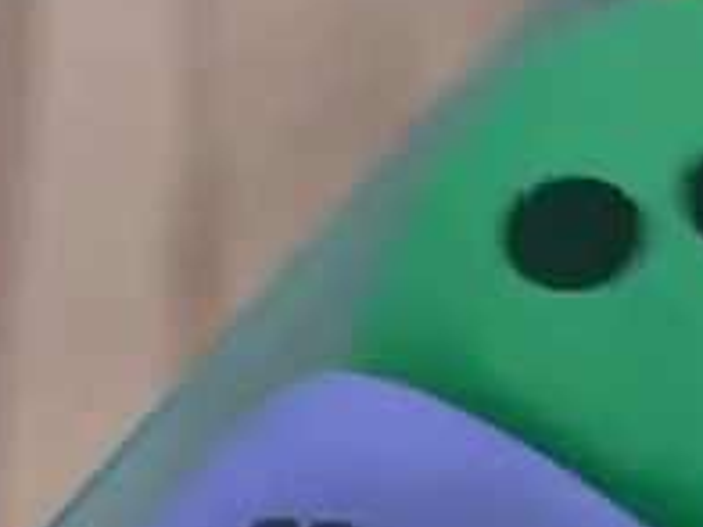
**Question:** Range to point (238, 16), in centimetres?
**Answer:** 25.2 cm.

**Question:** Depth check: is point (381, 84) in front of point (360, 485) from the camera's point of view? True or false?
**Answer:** False

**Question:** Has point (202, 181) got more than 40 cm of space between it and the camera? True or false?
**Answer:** False

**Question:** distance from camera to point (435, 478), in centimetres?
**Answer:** 10.2 cm, roughly.

